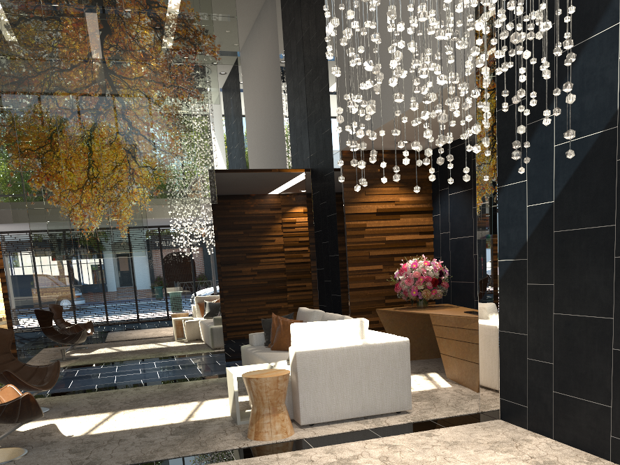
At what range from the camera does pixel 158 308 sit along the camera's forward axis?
8.73 m

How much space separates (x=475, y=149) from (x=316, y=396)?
102 inches

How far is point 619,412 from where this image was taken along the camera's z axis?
352 centimetres

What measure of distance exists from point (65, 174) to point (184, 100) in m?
1.72

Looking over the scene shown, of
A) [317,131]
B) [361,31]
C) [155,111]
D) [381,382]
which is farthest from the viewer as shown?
[317,131]

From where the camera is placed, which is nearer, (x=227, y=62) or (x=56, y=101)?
(x=56, y=101)

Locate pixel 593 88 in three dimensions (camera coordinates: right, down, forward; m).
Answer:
(1.71, -0.85, 3.88)

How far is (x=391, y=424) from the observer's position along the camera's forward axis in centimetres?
479

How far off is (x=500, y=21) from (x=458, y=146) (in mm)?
4537

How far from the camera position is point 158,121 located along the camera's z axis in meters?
8.04

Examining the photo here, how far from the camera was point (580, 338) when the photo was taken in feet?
12.7

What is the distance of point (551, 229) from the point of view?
420cm

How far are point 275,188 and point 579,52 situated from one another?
7.87 meters

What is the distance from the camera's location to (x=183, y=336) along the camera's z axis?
8795mm

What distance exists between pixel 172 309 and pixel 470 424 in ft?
17.5

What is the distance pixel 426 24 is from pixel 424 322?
3654 millimetres

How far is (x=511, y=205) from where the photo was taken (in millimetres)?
4651

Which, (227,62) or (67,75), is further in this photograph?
(227,62)

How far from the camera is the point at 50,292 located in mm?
8353

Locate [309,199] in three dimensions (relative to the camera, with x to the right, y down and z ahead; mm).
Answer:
(-8, -486, 9676)

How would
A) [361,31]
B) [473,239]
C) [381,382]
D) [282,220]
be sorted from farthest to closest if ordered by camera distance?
1. [282,220]
2. [473,239]
3. [381,382]
4. [361,31]

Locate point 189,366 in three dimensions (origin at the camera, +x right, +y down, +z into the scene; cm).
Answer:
(-177, 195, 870)
